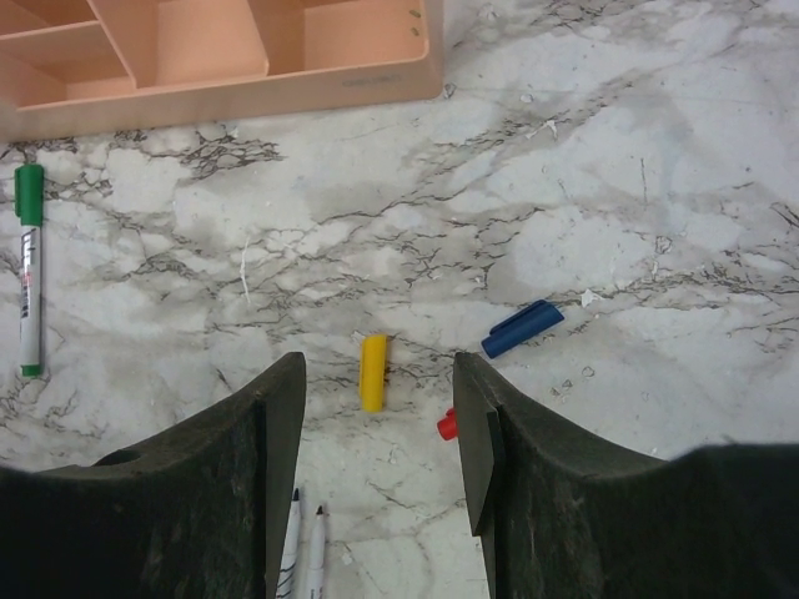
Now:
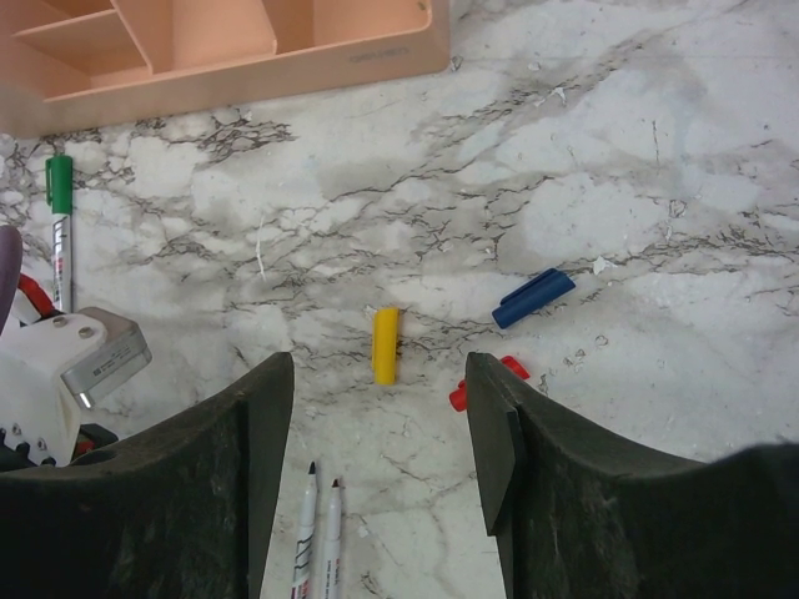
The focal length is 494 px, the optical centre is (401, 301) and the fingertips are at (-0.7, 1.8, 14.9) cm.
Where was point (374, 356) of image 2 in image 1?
[362, 382]
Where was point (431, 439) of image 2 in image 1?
[418, 467]
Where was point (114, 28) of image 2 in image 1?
[96, 38]
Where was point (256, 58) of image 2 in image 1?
[246, 78]
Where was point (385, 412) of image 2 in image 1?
[371, 439]
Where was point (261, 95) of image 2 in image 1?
[248, 112]
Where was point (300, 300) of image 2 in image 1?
[285, 323]
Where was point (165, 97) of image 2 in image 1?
[147, 110]
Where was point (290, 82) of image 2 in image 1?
[279, 102]
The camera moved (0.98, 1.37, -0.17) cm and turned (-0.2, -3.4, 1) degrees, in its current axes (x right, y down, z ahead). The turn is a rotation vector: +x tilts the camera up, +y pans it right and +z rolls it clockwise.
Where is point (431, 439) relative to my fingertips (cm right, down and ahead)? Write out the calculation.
In image 1: (418, 467)
Lens distortion: small
Corrected for the turn = (418, 467) rotated by (0.2, 3.4, -1) degrees = (450, 465)
Shift in y = 465 - 439 = 26 px
Pixels from centre = 465 - 301 = 164 px
Depth = (focal length × move down - pixels from centre × move ahead) / shift = (494 × 1.37 - 164 × (-0.17)) / 26 = (676.78 - (-27.88)) / 26 = 704.66 / 26 = 27.1 cm
Right of the camera = (x - centre x) × depth / focal length = (431 - 401) × 27.1 / 494 = 1.6 cm
Down from the camera = (y - centre y) × depth / focal length = (439 - 301) × 27.1 / 494 = 7.6 cm
Offset = (right, down, depth) - fingertips = (1.6, 7.6, 27.1) - (-0.7, 1.8, 14.9) = (2.3, 5.8, 12.2) cm
Between the fingers? no
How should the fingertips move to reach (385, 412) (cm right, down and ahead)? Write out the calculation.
In image 1: (371, 439)
Lens distortion: small
Corrected for the turn = (371, 439) rotated by (0.2, 3.4, -1) degrees = (403, 437)
Shift in y = 437 - 412 = 25 px
Pixels from centre = 437 - 301 = 136 px
Depth = (focal length × move down - pixels from centre × move ahead) / shift = (494 × 1.37 - 136 × (-0.17)) / 25 = (676.78 - (-23.12)) / 25 = 699.9 / 25 = 28.0 cm
Right of the camera = (x - centre x) × depth / focal length = (385 - 401) × 28.0 / 494 = -0.9 cm
Down from the camera = (y - centre y) × depth / focal length = (412 - 301) × 28.0 / 494 = 6.3 cm
Offset = (right, down, depth) - fingertips = (-0.9, 6.3, 28.0) - (-0.7, 1.8, 14.9) = (-0.2, 4.5, 13.1) cm
Between the fingers? no
